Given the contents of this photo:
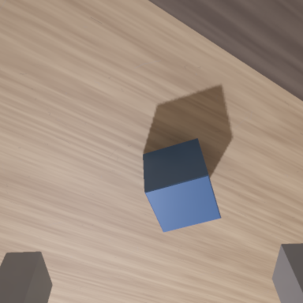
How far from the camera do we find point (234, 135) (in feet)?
0.751

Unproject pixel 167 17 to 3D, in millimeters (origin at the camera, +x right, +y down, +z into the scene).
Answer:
(9, -76, 180)

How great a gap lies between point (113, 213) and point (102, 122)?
0.090 metres

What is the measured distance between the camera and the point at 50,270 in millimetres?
314

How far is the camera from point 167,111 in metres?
0.215

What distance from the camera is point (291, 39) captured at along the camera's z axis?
0.189m

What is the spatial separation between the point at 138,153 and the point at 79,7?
0.105m

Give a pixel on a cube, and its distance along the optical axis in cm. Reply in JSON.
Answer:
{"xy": [179, 186], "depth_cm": 19.9}

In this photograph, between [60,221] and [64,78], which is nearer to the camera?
[64,78]

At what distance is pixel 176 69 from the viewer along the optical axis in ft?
0.650

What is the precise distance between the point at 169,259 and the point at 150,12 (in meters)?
0.227

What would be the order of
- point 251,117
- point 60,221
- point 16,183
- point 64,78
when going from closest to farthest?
point 64,78
point 251,117
point 16,183
point 60,221

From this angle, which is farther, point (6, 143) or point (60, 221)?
point (60, 221)

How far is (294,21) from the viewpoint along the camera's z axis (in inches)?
7.21

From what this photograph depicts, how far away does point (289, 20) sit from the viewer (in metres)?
0.183

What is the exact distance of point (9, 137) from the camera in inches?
8.70

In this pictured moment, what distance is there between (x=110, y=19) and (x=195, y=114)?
0.082 meters

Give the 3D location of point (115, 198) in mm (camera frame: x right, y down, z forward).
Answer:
(-29, 39, 260)
